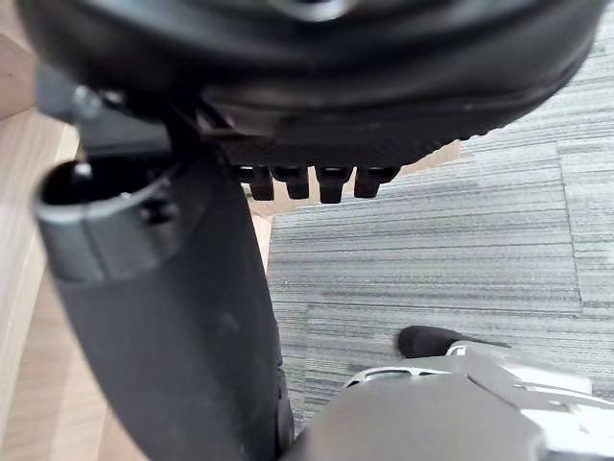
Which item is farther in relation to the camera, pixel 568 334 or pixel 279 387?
pixel 568 334

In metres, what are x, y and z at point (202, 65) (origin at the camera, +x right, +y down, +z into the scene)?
(-0.016, -0.025, 0.044)

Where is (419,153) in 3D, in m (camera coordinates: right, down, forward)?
(0.026, -0.020, 0.072)

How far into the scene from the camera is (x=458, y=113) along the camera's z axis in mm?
55

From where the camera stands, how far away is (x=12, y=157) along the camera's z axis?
34.5cm

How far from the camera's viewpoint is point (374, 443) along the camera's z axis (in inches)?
3.54

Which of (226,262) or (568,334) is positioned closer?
(226,262)

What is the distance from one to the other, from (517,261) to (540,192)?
5.40 inches

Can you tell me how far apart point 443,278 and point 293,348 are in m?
0.346

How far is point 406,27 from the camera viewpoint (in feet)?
0.134

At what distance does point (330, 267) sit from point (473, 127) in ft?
1.953

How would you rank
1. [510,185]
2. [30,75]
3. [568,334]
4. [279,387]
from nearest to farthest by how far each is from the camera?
[279,387], [30,75], [568,334], [510,185]

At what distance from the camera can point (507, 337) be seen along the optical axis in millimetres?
498

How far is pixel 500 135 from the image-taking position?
588 millimetres

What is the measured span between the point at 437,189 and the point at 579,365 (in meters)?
0.374

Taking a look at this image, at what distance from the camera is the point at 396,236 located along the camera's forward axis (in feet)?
2.006

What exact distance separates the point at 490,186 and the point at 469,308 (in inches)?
9.45

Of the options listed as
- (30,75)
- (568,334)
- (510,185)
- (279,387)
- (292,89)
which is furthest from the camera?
(510,185)

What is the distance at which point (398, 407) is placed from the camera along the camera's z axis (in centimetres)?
9.9

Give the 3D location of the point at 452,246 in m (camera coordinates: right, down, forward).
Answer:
(0.272, 0.027, 0.568)

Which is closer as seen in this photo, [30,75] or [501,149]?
[30,75]

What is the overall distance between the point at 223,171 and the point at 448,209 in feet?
1.981

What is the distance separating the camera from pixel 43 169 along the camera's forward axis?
0.309 meters
